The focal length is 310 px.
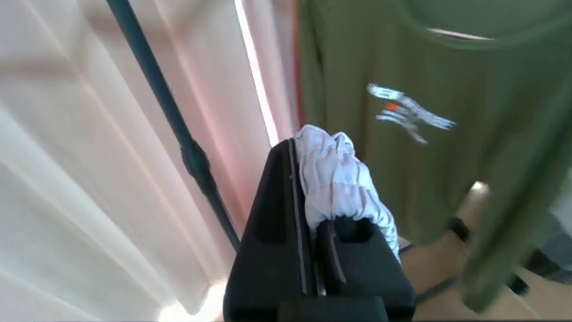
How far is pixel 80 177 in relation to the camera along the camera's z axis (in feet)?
1.67

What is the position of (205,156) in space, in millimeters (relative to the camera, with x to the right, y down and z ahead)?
(-116, -7, 440)

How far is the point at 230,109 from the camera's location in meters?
0.54

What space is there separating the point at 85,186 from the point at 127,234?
0.525ft

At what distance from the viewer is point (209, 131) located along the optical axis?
0.56m

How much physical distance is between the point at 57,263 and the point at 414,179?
733 millimetres

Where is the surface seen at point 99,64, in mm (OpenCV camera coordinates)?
(-258, -134, 417)

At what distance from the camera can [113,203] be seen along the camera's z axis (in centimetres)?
57.2

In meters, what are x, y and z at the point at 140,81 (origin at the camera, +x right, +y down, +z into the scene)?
(-0.216, -0.118, 0.451)

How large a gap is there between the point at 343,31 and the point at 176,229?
586mm

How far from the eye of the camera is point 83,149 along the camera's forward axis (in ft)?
1.60

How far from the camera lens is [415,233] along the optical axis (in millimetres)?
618

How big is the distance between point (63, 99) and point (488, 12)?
0.54 metres

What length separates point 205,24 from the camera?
427mm

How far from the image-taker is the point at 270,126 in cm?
60.2

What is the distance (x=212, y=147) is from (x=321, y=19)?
1.009ft

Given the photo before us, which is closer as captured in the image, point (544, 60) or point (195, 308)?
point (544, 60)

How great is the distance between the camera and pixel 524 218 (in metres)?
0.46

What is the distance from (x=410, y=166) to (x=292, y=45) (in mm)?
301

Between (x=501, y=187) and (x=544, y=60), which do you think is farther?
(x=501, y=187)

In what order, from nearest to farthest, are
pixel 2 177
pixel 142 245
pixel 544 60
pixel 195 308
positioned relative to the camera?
pixel 544 60, pixel 2 177, pixel 142 245, pixel 195 308

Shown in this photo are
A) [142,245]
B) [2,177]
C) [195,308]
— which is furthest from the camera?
[195,308]

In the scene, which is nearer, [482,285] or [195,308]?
[482,285]
